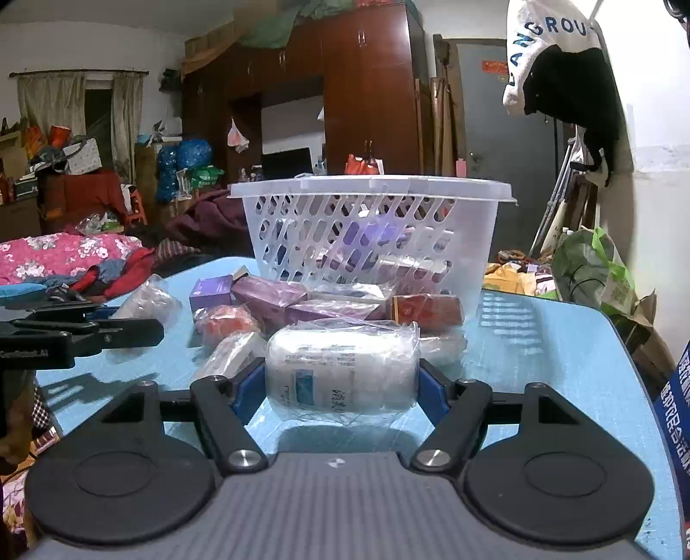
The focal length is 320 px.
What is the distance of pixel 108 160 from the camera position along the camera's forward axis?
2.735 m

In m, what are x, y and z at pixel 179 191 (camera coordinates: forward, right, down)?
(2.864, -1.653, -0.989)

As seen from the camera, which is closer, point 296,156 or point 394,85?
point 394,85

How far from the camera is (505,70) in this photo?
73.43 inches

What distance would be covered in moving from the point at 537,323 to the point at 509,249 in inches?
95.02

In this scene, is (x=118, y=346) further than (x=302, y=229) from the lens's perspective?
No

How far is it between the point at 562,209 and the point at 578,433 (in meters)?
1.759

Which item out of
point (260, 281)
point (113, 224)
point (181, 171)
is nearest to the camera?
point (260, 281)

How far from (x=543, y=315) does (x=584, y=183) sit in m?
1.394

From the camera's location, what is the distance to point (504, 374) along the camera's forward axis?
205 millimetres

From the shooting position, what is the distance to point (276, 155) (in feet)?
9.953

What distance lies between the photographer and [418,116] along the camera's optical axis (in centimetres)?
208.1

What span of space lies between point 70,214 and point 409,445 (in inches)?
127.33

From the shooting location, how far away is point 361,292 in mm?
273

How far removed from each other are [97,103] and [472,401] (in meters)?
4.235

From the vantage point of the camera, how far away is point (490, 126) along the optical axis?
211.5cm

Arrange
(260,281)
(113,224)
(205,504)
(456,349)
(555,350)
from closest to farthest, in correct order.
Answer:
(205,504) → (456,349) → (555,350) → (260,281) → (113,224)

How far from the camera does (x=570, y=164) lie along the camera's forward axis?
39.87 inches

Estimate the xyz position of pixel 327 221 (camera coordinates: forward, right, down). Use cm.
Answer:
(28.7, -1.4, -6.1)

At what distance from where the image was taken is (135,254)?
1.146 metres

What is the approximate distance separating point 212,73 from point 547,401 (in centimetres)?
377.0

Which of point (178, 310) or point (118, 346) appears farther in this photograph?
point (178, 310)

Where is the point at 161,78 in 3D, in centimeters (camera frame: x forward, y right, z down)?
(293.1, -228.7, -266.5)
